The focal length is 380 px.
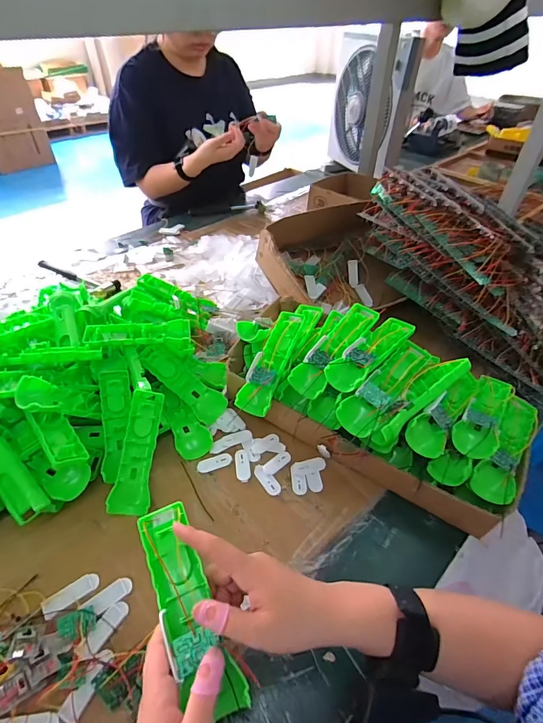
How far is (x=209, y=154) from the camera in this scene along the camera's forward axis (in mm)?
984

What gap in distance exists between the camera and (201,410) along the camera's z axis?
23.43 inches

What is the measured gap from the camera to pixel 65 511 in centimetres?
49.7

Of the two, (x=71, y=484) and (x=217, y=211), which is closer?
(x=71, y=484)

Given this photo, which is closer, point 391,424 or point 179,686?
point 179,686

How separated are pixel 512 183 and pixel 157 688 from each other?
111.8 centimetres

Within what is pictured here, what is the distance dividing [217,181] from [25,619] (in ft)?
3.880

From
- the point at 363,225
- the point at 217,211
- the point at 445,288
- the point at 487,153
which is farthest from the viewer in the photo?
the point at 487,153

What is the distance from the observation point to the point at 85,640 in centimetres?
38.7

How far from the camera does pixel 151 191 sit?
3.551 ft

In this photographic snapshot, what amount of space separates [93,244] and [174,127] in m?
1.504

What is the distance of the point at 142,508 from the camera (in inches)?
19.37

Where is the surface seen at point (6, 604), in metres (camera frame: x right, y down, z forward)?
(-0.290, 0.265, 0.416)

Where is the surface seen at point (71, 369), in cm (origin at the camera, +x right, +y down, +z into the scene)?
(-30.6, 1.2, 58.1)

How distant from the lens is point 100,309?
2.191ft

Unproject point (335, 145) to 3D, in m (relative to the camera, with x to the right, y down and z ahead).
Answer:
(0.231, -0.778, 1.370)

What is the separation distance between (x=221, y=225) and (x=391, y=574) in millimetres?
997

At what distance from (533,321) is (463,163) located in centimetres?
106.3

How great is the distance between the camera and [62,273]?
88.2 cm

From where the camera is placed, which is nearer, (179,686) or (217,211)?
(179,686)

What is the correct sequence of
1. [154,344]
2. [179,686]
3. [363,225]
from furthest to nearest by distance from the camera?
1. [363,225]
2. [154,344]
3. [179,686]

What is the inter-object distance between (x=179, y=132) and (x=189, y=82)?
14.7 cm

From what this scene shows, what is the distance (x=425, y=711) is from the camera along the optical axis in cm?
32.1
